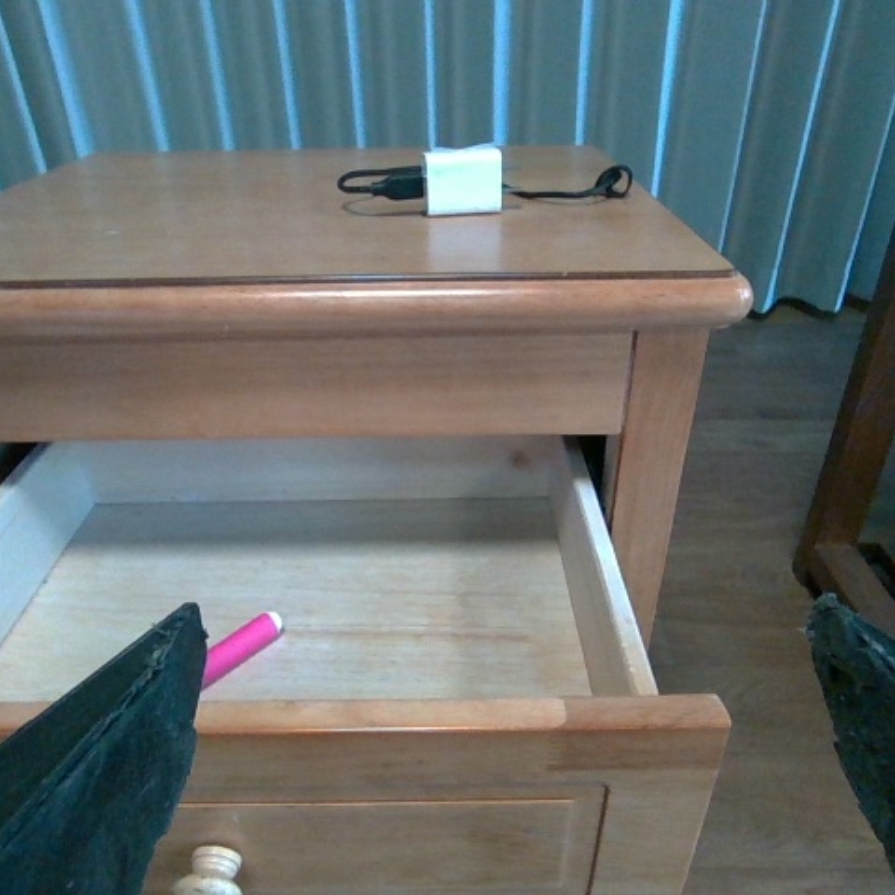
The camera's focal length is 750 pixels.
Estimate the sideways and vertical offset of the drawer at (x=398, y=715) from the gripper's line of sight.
left 2.1 cm; down 13.0 cm
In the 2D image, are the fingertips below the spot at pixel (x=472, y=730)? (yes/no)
no
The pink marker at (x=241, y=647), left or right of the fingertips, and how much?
left 12.1 cm
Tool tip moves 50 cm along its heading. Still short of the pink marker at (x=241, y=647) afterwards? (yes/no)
no
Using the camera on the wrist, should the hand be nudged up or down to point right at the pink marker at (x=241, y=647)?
down
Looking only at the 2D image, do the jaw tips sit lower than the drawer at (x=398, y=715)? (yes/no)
no
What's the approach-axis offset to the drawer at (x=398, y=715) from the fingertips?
9.7 cm
